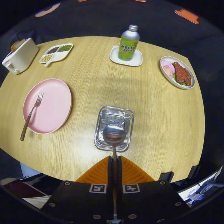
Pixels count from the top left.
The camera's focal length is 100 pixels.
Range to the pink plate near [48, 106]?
About 29.8 centimetres
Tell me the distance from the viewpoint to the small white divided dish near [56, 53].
About 34.5 centimetres
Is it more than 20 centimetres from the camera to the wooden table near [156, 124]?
Yes
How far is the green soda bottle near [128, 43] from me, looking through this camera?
About 25.4 centimetres
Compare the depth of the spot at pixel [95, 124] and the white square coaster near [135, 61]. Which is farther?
The white square coaster near [135, 61]
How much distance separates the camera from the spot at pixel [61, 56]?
About 34.4 centimetres
